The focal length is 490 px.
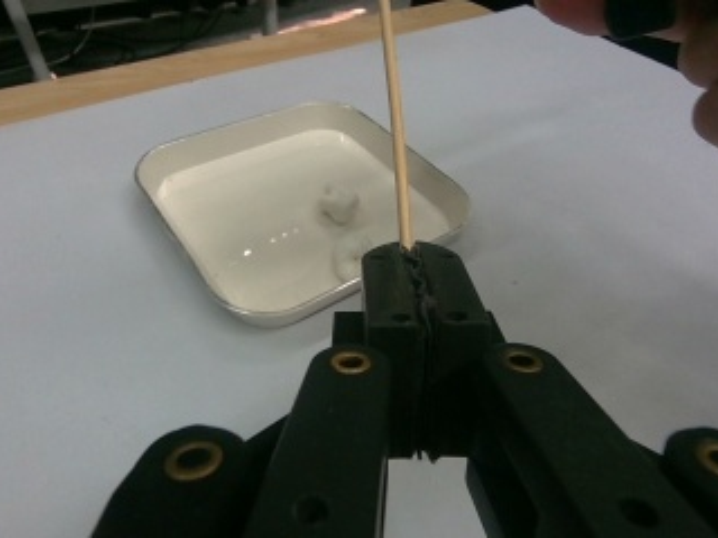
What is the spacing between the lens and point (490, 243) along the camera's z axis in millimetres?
277

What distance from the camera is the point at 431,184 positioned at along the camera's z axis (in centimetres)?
29.1

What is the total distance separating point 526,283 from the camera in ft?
0.842

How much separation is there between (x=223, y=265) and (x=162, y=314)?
0.128 ft

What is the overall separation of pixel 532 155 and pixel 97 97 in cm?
34.6

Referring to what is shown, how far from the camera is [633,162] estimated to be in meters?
0.344

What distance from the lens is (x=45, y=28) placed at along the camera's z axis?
162.9cm

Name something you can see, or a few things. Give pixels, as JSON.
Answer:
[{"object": "thin wooden skewer", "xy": [393, 124]}]

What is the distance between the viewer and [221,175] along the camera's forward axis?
0.985 ft

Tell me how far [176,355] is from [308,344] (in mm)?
58

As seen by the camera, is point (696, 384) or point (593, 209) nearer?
point (696, 384)

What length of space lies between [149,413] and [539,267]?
0.672 feet

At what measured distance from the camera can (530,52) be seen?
0.460m

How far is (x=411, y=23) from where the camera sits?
526mm

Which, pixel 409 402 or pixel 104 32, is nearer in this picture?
pixel 409 402

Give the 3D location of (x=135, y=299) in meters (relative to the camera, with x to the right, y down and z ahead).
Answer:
(-0.107, 0.015, 0.234)

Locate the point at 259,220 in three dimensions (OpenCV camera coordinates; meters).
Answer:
(-0.056, -0.027, 0.275)

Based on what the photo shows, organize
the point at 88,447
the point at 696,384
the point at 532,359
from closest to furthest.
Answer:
1. the point at 532,359
2. the point at 88,447
3. the point at 696,384
